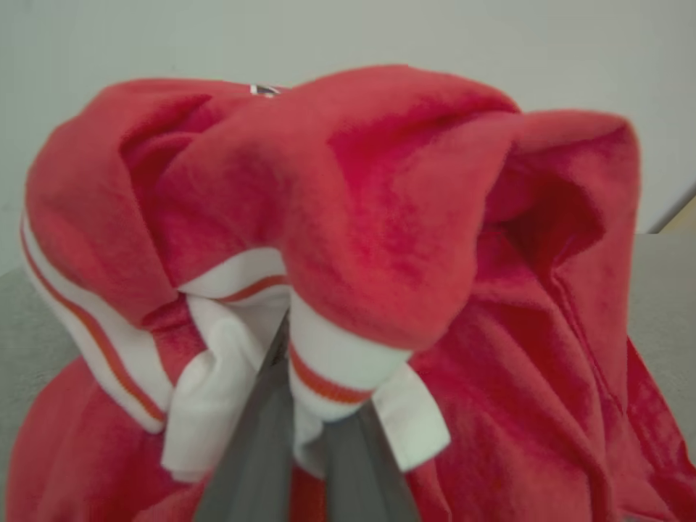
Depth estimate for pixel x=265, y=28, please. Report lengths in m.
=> 0.333
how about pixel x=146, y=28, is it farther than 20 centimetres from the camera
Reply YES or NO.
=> YES
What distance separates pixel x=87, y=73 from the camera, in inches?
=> 11.8
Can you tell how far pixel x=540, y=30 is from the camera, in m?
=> 0.435
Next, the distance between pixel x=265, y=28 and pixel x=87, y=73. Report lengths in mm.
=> 164
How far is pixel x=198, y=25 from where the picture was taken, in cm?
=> 31.2
